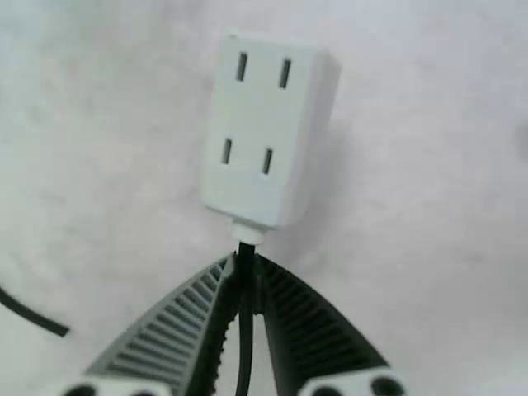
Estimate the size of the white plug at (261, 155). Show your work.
Physical size ≈ 7.2 cm
Edges: (245, 242), (283, 43)
Size in the image = sqrt((283 - 245)^2 + (242 - 43)^2) = 203 px
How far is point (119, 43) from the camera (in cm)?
12.8
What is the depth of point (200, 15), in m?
0.123
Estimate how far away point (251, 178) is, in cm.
12.5
